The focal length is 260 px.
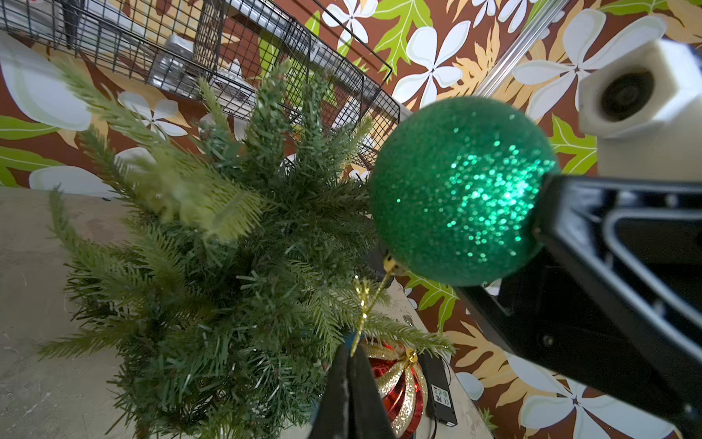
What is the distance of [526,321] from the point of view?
12.8 centimetres

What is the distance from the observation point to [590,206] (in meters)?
0.061

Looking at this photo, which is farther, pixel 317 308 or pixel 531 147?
pixel 317 308

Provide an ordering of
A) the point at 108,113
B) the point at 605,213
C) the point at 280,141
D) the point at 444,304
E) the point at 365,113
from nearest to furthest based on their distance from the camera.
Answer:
the point at 605,213, the point at 108,113, the point at 280,141, the point at 365,113, the point at 444,304

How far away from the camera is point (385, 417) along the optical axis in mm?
64

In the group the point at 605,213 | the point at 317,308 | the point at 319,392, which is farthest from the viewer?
the point at 319,392

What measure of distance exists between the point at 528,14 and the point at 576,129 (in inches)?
12.02

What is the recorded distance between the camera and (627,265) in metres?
0.060

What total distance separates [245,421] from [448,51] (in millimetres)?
731

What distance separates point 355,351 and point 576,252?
69 millimetres

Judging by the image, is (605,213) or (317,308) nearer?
(605,213)

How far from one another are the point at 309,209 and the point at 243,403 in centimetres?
12.1

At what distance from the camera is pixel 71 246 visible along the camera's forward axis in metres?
0.155

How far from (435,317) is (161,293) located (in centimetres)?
78.8

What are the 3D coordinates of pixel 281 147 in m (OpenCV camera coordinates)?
(-0.044, -0.043, 0.162)

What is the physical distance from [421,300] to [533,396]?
1.128 ft

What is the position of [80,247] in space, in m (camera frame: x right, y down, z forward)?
(-0.167, 0.016, 0.157)

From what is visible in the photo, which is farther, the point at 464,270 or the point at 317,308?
the point at 317,308

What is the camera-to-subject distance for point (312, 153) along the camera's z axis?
0.189 m

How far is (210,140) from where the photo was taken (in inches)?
5.66

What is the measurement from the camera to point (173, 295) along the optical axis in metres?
0.193

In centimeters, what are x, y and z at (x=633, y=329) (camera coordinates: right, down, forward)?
(6.7, 2.5, 6.2)

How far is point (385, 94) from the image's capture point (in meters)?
0.548
